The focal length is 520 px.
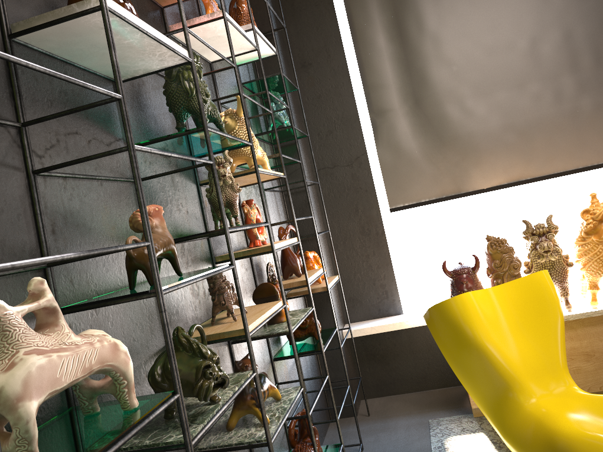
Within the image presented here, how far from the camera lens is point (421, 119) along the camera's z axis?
3760mm

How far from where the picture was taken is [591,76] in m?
3.52

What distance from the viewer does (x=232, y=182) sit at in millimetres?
1877

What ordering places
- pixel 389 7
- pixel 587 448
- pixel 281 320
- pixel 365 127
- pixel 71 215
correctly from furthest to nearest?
1. pixel 365 127
2. pixel 389 7
3. pixel 281 320
4. pixel 587 448
5. pixel 71 215

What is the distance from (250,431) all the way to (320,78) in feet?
9.17

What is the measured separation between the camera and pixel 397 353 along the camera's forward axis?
12.7 ft

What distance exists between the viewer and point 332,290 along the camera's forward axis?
12.2ft

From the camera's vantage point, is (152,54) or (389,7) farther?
(389,7)

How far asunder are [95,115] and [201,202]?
2.34ft

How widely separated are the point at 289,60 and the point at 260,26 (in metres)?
0.38

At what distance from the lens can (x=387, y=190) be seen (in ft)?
12.6

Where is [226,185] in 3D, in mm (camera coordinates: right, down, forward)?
(-270, -146, 1873)

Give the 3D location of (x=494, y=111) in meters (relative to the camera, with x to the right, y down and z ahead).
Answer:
(1.36, -0.81, 3.64)

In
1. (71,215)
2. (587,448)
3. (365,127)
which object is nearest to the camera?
(71,215)

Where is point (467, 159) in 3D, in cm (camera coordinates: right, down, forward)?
(118, -47, 369)

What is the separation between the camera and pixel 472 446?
2869 mm

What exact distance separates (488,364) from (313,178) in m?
1.99

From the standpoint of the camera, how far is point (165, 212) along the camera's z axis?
1863 millimetres

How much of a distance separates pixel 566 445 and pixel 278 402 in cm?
104

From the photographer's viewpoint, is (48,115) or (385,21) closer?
(48,115)

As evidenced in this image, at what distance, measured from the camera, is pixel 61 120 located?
4.52 feet

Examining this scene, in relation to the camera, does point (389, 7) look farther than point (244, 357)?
Yes

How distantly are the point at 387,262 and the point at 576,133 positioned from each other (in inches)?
62.0
